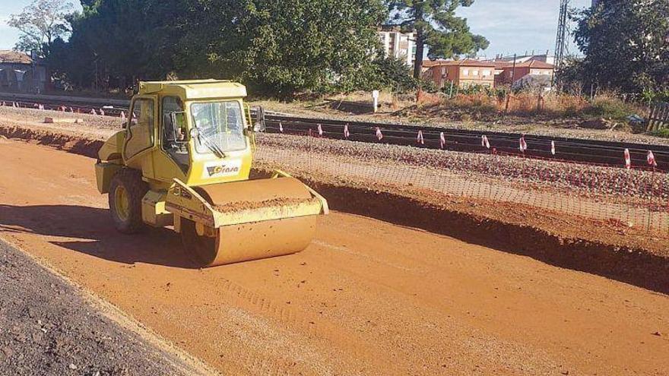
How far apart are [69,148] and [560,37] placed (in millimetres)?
36406

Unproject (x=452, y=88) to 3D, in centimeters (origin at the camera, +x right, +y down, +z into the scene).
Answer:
(826, -696, 4684)

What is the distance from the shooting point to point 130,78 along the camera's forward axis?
58.8 m

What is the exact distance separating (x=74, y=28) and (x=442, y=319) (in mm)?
61693

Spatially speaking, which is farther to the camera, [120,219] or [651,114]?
[651,114]

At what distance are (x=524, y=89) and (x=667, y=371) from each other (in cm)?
3921

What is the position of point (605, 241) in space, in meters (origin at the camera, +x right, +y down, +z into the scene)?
(4.05, 0.79, 10.02)

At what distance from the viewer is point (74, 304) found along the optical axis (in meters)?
6.81

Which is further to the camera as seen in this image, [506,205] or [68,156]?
[68,156]

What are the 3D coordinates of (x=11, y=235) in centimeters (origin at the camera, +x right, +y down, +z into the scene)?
(-520, 76, 1077)

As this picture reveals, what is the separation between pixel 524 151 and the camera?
20.5 meters

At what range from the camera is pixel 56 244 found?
10344 mm

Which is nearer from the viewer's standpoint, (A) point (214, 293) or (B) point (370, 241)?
(A) point (214, 293)

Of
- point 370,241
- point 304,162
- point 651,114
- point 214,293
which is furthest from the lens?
point 651,114

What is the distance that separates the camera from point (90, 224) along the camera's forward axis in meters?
11.8

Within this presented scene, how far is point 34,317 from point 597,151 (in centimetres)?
1688

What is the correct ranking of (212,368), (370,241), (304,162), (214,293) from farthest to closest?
(304,162), (370,241), (214,293), (212,368)

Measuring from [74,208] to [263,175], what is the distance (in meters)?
4.00

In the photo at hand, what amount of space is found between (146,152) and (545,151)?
44.6 ft

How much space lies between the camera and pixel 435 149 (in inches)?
873

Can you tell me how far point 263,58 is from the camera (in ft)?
136

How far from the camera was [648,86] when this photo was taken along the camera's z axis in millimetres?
35375

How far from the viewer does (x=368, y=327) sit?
23.6ft
